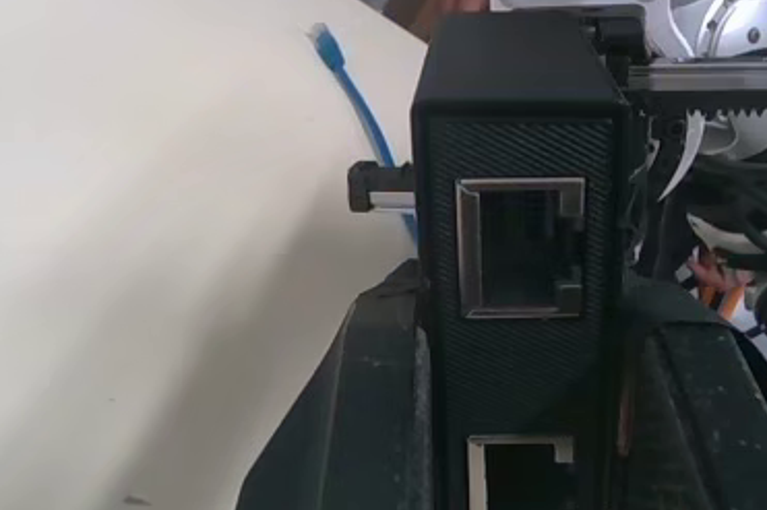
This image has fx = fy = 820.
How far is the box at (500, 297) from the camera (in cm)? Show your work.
Physical span ≈ 2.0 cm
Opposite edges: (426, 297), (619, 297)
Span in pixels = 619 − 426 = 193 px
Distance = focal length × physical span ÷ span in pixels = 820 × 2.0 ÷ 193 = 8.5 cm
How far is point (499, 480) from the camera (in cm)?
8.8
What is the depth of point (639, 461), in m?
0.077
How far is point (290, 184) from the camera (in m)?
0.370
